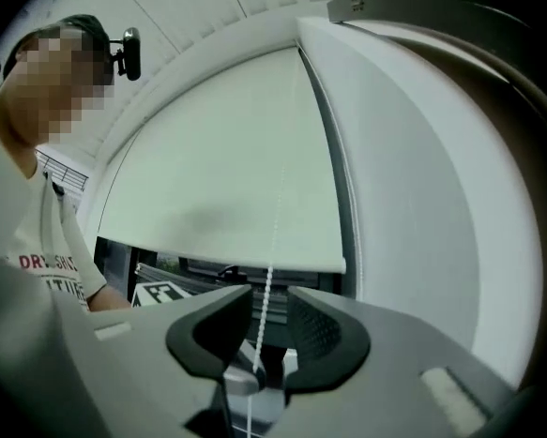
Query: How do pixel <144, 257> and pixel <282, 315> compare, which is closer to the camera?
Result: pixel <282, 315>
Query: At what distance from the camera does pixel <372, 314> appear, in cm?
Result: 5.5
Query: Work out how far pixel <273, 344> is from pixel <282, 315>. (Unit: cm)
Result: 8.7
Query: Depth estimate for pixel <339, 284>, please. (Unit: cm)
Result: 25.8
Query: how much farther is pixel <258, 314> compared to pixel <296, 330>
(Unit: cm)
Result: 21.6
